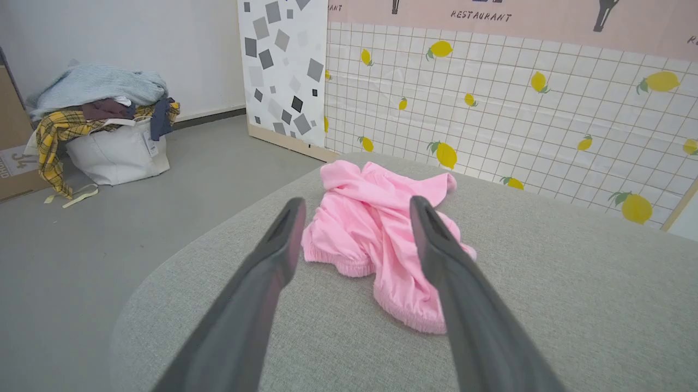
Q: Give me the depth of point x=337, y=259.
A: 11.1 in
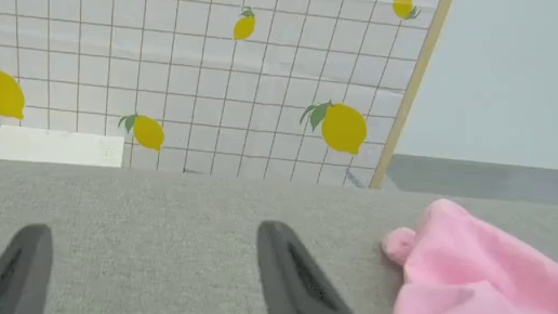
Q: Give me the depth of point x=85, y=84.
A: 33.0 in
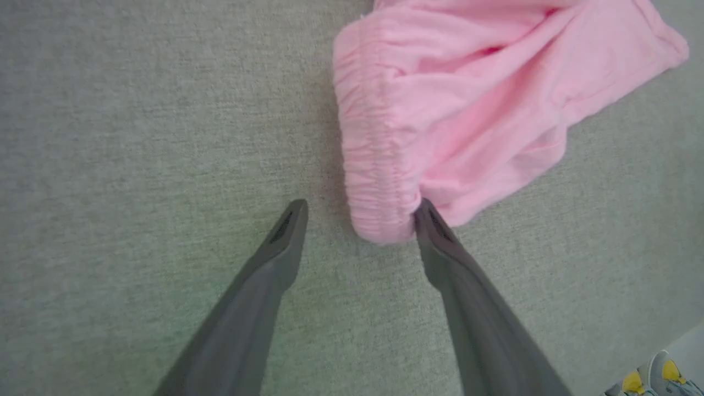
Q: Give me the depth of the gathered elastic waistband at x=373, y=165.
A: 3.7 in
